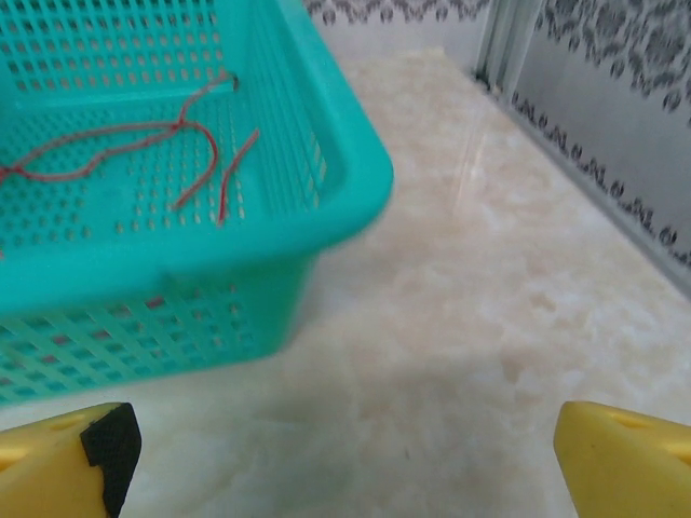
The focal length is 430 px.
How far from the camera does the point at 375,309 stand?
217 mm

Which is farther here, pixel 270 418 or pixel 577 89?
pixel 577 89

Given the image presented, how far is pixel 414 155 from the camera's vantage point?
12.55 inches

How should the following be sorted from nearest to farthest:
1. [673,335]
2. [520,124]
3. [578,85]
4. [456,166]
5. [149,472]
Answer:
[149,472]
[673,335]
[456,166]
[578,85]
[520,124]

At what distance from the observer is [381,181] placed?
4.59 inches

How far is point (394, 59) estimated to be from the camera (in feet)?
1.478

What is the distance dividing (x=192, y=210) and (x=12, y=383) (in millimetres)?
137

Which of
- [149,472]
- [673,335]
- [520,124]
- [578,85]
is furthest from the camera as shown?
[520,124]

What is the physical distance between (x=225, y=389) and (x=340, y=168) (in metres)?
0.112

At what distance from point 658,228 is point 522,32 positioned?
0.249 meters

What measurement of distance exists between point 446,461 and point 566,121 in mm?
363

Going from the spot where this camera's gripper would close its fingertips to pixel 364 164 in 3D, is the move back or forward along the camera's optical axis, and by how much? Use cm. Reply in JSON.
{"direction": "forward", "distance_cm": 2.9}

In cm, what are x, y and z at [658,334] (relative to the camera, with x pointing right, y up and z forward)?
(15.6, -3.5, 20.9)

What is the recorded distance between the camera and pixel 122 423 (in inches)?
3.49

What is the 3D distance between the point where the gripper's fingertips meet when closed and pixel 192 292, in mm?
61

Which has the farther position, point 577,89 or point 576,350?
point 577,89

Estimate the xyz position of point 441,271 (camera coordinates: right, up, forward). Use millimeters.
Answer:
(53, -4, 236)

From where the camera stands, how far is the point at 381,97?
387mm

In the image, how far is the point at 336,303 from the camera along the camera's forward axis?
0.218 m

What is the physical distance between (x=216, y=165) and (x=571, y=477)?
0.273 metres

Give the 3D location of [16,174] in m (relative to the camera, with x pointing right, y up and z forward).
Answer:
(-0.222, 0.060, 0.283)

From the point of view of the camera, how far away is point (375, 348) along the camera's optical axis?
201 millimetres

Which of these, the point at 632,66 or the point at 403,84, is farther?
the point at 403,84

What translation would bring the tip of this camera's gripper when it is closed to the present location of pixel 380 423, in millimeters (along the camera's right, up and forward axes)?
(14, -31, 82)

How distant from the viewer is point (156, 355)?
15.7 centimetres

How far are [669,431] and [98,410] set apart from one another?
10.8 centimetres

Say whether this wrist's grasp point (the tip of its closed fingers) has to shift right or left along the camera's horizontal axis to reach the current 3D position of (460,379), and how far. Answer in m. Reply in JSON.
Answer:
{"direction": "right", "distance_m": 0.051}
